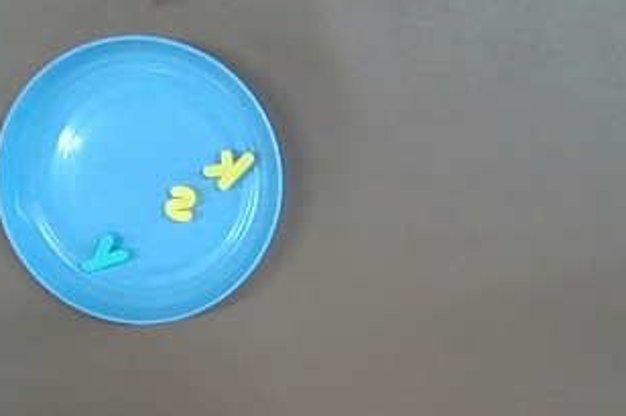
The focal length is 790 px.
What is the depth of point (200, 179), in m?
0.558
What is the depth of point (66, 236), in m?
0.564
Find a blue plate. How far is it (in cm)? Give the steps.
Pixel: (137, 155)
Edges: (138, 37), (138, 323)
Span in pixels = 323 - 37 = 286 px
Actual span ≈ 19.8 cm
Depth = focal length × actual span / span in pixels = 790 × 19.8 / 286 = 54.7 cm
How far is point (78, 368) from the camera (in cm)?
58.8
